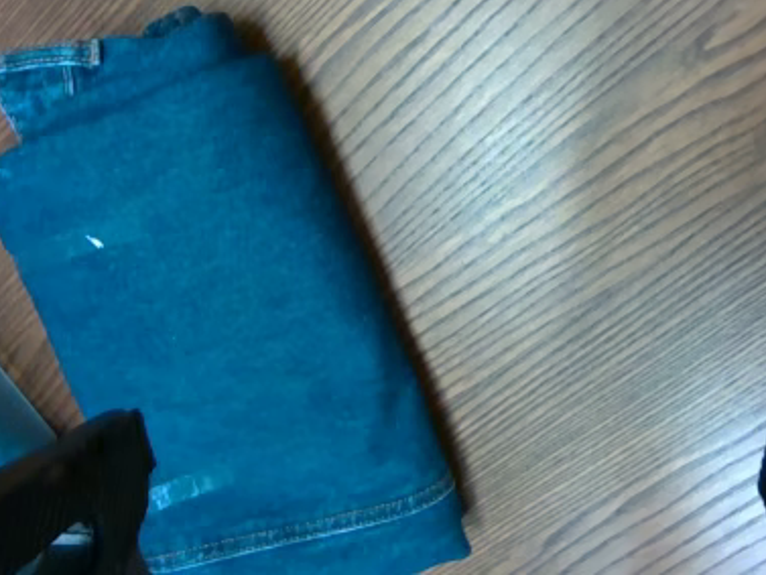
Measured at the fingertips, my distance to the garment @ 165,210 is 25.9cm.
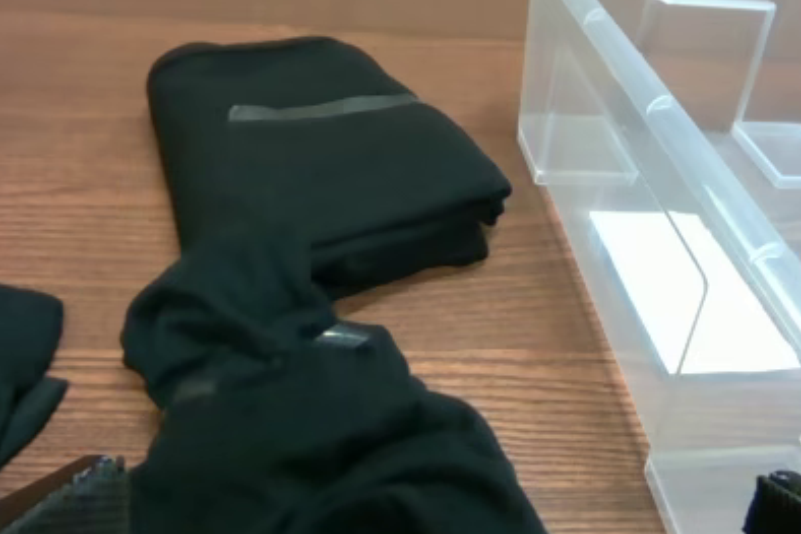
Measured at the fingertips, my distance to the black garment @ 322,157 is 26.7cm.
